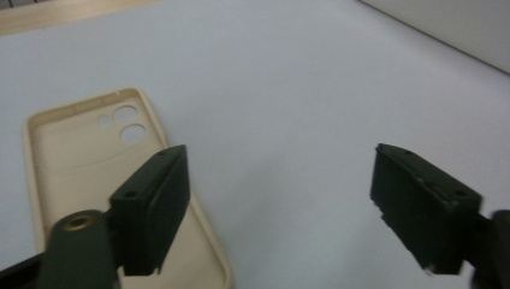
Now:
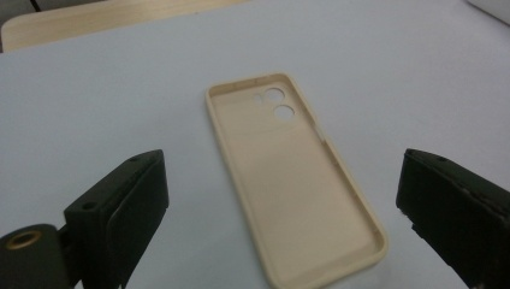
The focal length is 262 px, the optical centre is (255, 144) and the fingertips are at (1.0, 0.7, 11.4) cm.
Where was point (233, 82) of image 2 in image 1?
[68, 106]
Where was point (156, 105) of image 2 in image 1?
out of view
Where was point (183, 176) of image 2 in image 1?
out of view
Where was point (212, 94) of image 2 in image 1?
[37, 124]
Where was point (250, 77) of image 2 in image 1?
[91, 97]
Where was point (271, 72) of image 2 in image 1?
[118, 88]
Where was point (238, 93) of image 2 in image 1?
[79, 117]
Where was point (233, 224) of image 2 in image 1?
out of view
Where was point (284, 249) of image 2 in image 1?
out of view
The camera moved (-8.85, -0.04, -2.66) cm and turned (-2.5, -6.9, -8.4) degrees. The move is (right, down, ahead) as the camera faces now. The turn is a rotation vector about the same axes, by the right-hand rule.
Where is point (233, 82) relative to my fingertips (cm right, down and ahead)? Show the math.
Match in image 1: (68, 106)
Lens distortion: small
Corrected for the turn = (68, 106) rotated by (2.5, 6.9, 8.4) degrees = (118, 74)
Parallax in x = 118 - 233 = -115 px
Pixels from centre = 118 - 255 = -137 px
Depth = (focal length * move right - pixels from centre * move ahead) / parallax = (262 * (-8.85) - (-137) * (-2.66)) / (-115) = (-2318.7 - 364.42) / (-115) = -2683.12 / (-115) = 23.3 cm
Right of the camera = (x - centre x) * depth / focal length = (233 - 255) * 23.3 / 262 = -2.0 cm
Down from the camera = (y - centre y) * depth / focal length = (82 - 144) * 23.3 / 262 = -5.5 cm
Offset = (right, down, depth) - fingertips = (-2.0, -5.5, 23.3) - (1.0, 0.7, 11.4) = (-3.0, -6.2, 11.9) cm
Between the fingers? no
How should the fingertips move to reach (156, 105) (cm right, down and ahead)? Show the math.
Match in image 1: out of view, so can't triangulate
Estimated depth ≈ 21.9 cm
Right of the camera = (x - centre x) * depth / focal length = (156 - 255) * 21.9 / 262 = -8.3 cm
Down from the camera = (y - centre y) * depth / focal length = (105 - 144) * 21.9 / 262 = -3.3 cm
Offset = (right, down, depth) - fingertips = (-8.3, -3.3, 21.9) - (1.0, 0.7, 11.4) = (-9.3, -4.0, 10.5) cm
Between the fingers? no
